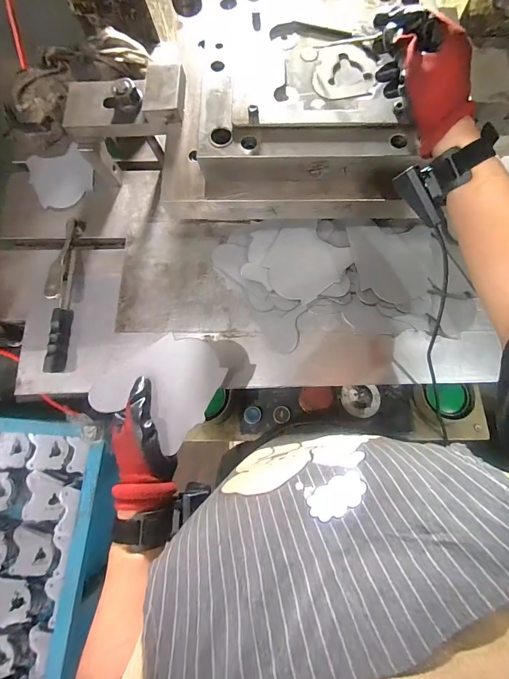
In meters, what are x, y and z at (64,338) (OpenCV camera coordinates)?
(-0.309, -0.006, 0.594)

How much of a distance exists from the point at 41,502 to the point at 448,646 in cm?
143.4

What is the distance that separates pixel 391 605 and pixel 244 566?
0.314 ft

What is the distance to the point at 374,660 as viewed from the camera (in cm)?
18.2

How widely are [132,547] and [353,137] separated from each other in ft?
1.736

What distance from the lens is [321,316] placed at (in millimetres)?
551

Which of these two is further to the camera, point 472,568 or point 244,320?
point 244,320

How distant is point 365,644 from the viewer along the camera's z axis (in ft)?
0.615

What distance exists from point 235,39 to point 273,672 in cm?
62.5

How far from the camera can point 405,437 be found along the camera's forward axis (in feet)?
1.968

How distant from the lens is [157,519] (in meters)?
0.401

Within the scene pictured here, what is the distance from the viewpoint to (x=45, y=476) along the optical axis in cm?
130.4

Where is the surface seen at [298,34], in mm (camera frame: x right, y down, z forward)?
(59, -415, 425)

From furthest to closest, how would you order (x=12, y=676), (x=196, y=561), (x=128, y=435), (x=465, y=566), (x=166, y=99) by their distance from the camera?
(x=12, y=676), (x=166, y=99), (x=128, y=435), (x=196, y=561), (x=465, y=566)

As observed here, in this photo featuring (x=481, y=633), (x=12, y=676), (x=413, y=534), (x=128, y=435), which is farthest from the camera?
(x=12, y=676)

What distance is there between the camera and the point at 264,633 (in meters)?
0.211

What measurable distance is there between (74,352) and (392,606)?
0.558 m

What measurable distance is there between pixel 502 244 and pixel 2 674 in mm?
1730

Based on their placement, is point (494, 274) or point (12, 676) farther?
point (12, 676)

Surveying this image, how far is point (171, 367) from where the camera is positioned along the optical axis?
46.0 centimetres

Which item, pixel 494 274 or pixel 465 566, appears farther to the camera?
pixel 494 274

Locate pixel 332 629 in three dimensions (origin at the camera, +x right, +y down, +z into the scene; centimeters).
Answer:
(4.3, 15.4, 20.0)

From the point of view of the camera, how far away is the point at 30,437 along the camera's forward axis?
4.216 feet
